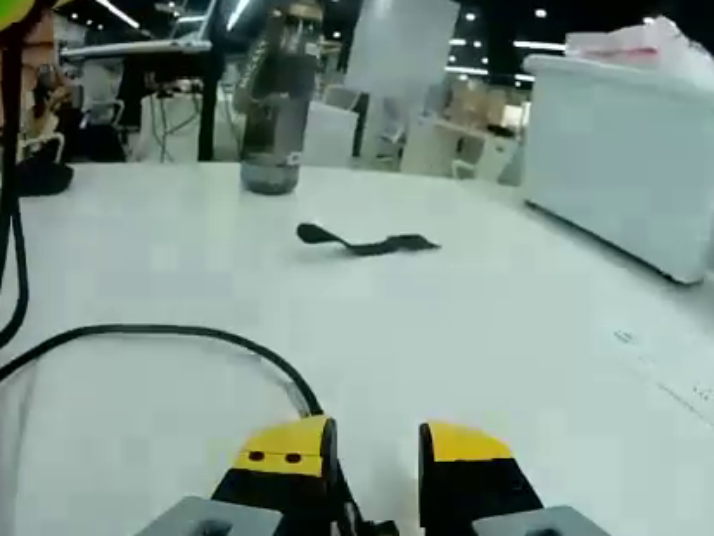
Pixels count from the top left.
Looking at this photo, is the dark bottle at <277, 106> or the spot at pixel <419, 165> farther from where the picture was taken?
the spot at pixel <419, 165>
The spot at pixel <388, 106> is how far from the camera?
439.6 centimetres
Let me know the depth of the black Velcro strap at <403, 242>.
33.2 centimetres
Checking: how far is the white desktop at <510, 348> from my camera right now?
21.0 centimetres
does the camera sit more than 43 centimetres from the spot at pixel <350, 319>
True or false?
false
